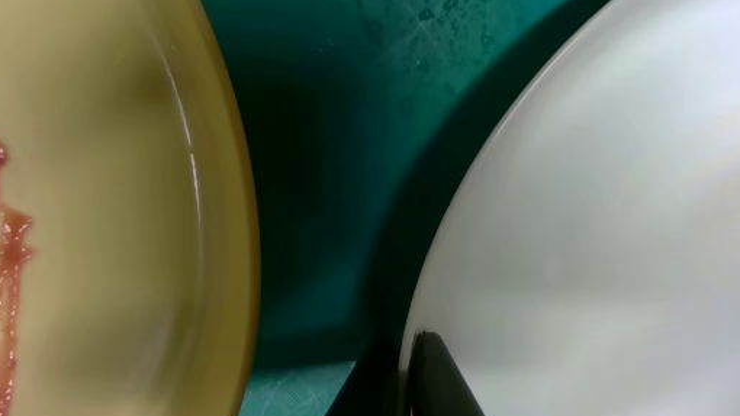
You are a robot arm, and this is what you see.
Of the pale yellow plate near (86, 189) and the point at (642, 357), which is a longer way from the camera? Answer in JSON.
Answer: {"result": "point at (642, 357)"}
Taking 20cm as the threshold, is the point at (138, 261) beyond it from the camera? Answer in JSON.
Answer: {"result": false}
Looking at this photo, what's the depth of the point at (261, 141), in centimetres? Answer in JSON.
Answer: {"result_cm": 8.8}
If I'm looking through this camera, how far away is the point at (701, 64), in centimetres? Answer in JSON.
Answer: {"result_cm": 8.7}
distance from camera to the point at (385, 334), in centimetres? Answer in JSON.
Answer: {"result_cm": 10.0}
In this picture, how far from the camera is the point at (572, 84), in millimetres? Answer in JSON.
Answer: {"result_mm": 86}
